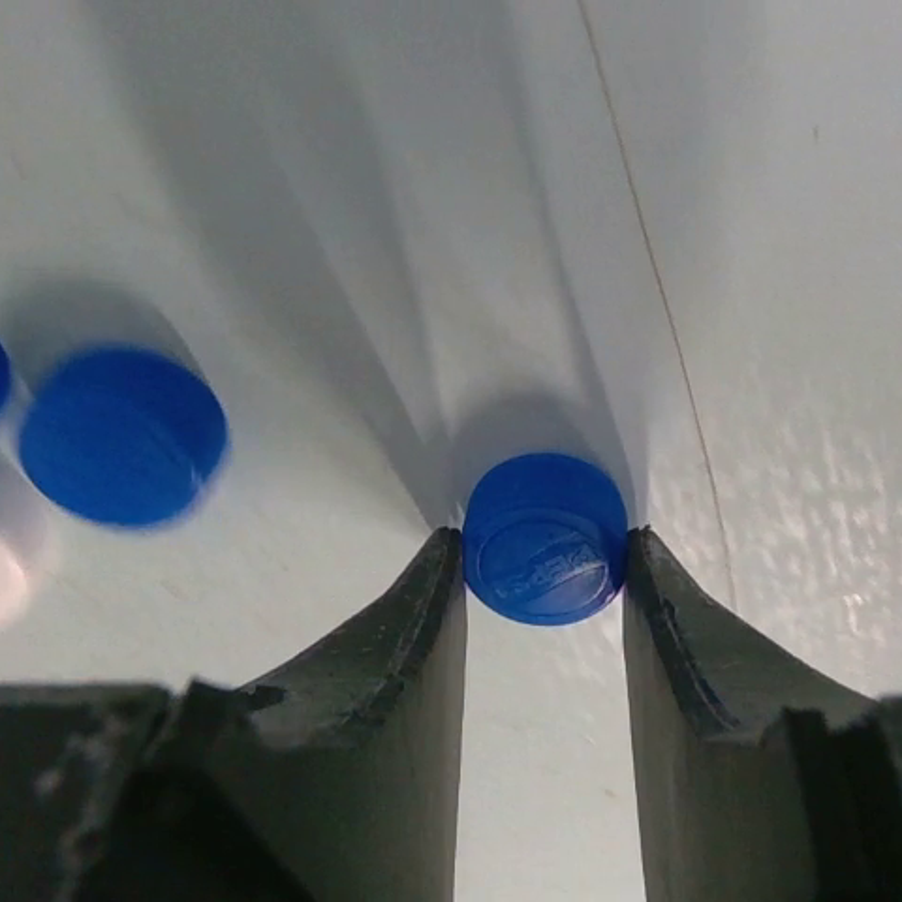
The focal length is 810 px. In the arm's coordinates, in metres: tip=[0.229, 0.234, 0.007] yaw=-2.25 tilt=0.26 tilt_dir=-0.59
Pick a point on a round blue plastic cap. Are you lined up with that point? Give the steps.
Round blue plastic cap: at (547, 515)
Going straight down, the gripper lands at: (547, 549)
Offset right in the image ≈ 0.000 m
Offset up in the image ≈ 0.016 m
Image right, in the arm's axes = (cos(yaw), sin(yaw)) = (cos(-2.25), sin(-2.25)) = (-0.628, -0.778)
Image up, in the arm's axes = (-sin(yaw), cos(yaw)) = (0.778, -0.628)
Move = offset right × image right + offset up × image up = 0.000 × (-0.628, -0.778) + 0.016 × (0.778, -0.628) = (0.012, -0.010) m
Goal = tip + move = (0.229, 0.234) + (0.012, -0.010) = (0.241, 0.224) m
Length of the move = √(0.012² + (-0.010)²) = 0.016 m
Lined up (within 0.02 m)? 0.016 < 0.02, so yes
